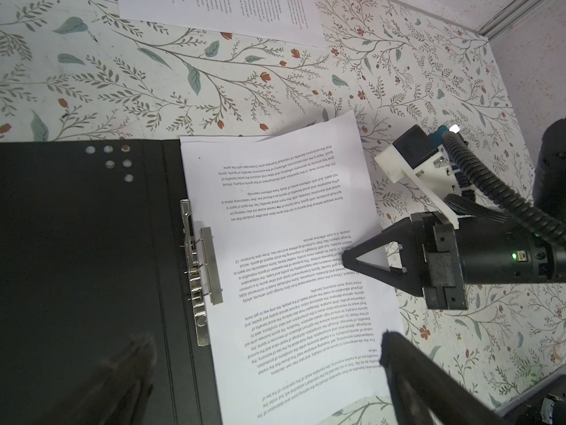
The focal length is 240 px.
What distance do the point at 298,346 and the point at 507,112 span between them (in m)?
0.722

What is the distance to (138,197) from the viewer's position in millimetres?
229

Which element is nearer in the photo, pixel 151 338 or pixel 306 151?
pixel 151 338

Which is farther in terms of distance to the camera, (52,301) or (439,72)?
(439,72)

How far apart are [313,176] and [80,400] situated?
0.948 feet

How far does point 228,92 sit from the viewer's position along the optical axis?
0.300 meters

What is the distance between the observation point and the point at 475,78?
57.5 cm

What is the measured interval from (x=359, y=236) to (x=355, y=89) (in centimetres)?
23.6

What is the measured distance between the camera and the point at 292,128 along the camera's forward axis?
329mm

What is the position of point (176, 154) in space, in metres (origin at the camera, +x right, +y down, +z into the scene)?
(-0.117, -0.059, 0.254)

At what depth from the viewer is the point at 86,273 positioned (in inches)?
7.84

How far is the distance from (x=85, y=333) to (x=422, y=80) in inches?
24.95

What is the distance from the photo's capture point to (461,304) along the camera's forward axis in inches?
7.47

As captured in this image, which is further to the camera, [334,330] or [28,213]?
[334,330]

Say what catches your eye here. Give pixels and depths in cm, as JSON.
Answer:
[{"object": "metal spine clip", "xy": [199, 271], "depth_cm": 23.1}]

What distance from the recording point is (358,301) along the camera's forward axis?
0.306 meters

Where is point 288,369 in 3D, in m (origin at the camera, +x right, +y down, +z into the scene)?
(0.005, 0.155, 0.252)

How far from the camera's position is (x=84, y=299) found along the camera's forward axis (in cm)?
19.5
